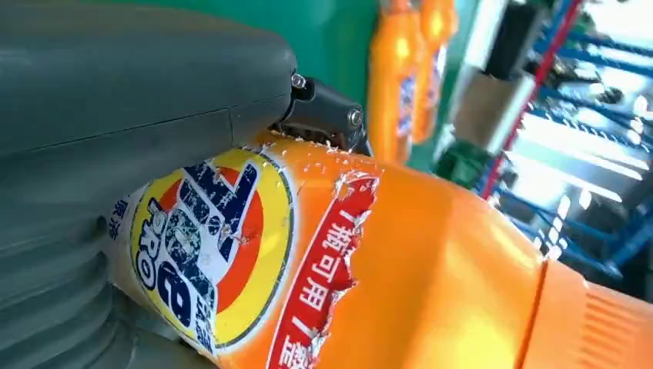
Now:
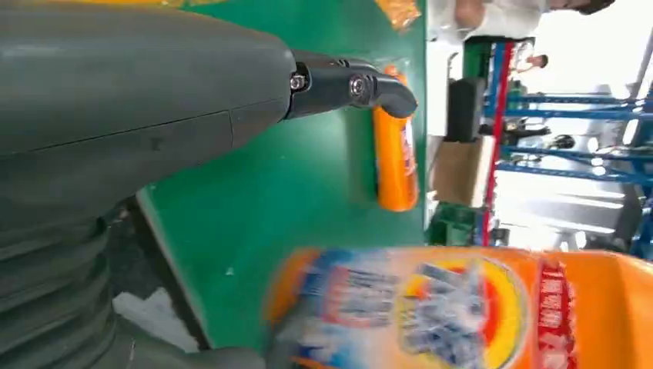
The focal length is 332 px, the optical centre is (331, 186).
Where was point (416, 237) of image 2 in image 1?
[421, 168]
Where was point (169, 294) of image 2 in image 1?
hidden
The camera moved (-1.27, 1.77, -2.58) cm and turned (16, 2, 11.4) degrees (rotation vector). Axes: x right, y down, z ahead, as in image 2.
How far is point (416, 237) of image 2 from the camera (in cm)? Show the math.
Match in image 1: (421, 168)
Lens distortion: small
Without the rotation = (421, 168) rotated by (-16, -2, -11.4) degrees = (414, 244)
Disparity in y = 244 - 237 = 7 px, too small to triangulate
Depth ≈ 107.2 cm
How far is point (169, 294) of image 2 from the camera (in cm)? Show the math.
Match in image 1: hidden, so can't triangulate
Depth ≈ 31.9 cm
